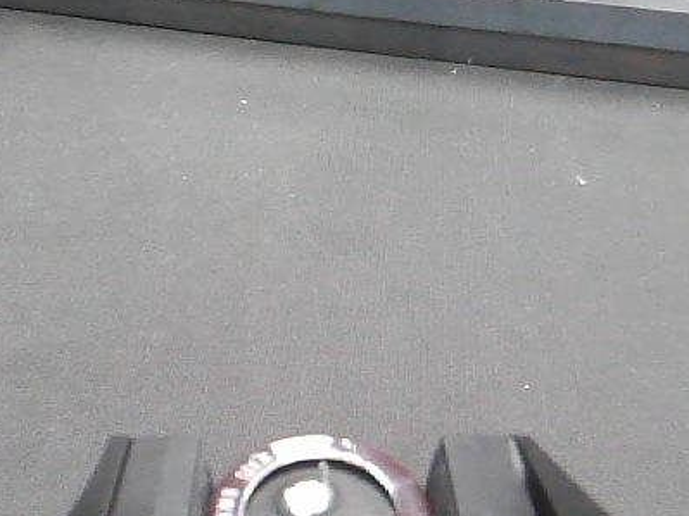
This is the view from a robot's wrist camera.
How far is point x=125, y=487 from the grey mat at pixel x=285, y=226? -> 22.3 inches.
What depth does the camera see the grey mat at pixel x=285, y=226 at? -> 26.2 inches.
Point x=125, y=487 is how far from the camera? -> 4.0 inches.
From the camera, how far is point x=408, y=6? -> 33.6 inches.
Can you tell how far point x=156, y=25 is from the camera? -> 34.9 inches.
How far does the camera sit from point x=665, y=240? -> 27.5 inches.
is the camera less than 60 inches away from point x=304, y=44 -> Yes.
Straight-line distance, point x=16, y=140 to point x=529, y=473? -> 27.1 inches.
